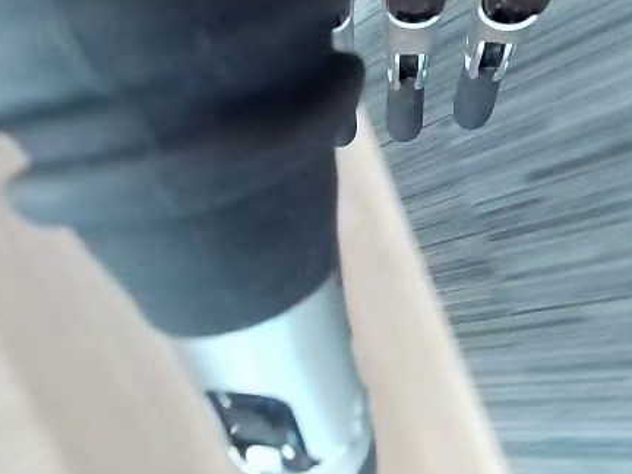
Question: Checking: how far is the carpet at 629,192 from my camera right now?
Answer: about 528 mm

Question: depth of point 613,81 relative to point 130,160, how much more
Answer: about 449 mm

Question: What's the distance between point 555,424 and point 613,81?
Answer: about 519 mm

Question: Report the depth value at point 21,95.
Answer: about 53 mm

